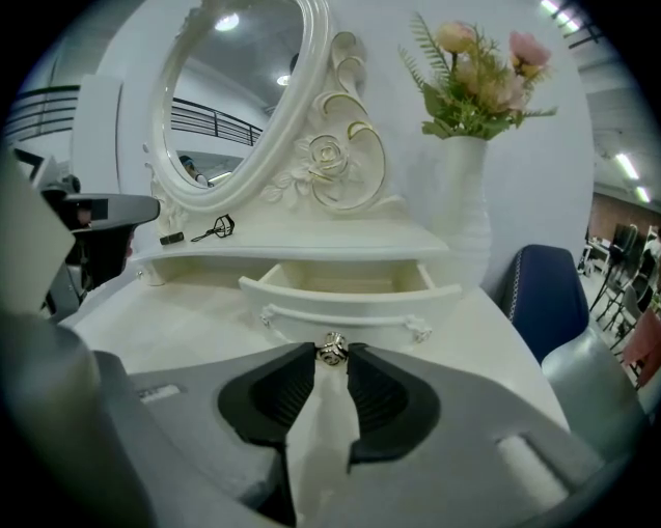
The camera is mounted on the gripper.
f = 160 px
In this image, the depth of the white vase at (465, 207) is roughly 5.4 in.
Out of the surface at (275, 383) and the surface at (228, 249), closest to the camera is the surface at (275, 383).
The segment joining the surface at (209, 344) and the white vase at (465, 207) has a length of 13.9 in.
